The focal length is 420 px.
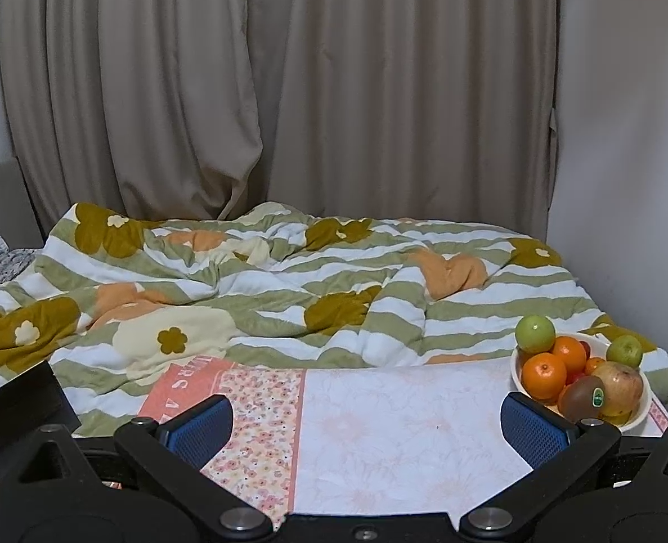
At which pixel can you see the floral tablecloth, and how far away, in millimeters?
(396, 417), 459 millimeters

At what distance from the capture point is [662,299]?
86.6 cm

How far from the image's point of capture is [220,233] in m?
1.306

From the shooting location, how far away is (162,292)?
1.021 metres

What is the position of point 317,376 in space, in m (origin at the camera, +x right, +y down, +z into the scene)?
(-0.022, 0.133, 0.526)

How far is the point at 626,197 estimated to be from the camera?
1005mm

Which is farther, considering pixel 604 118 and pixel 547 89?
pixel 547 89

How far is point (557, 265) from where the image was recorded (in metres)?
1.196

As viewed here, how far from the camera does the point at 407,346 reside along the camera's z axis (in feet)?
2.761

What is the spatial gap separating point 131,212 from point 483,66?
1433 mm

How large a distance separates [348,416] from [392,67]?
1291 millimetres

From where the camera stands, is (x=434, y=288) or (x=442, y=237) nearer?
(x=434, y=288)

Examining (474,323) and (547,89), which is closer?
(474,323)

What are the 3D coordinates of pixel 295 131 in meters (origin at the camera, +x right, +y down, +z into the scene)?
(-0.145, -0.508, 1.466)

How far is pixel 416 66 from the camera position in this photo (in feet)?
4.447

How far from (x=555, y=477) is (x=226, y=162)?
57.13 inches

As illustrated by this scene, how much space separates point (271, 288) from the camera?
1051 millimetres

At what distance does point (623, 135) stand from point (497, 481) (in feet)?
3.671
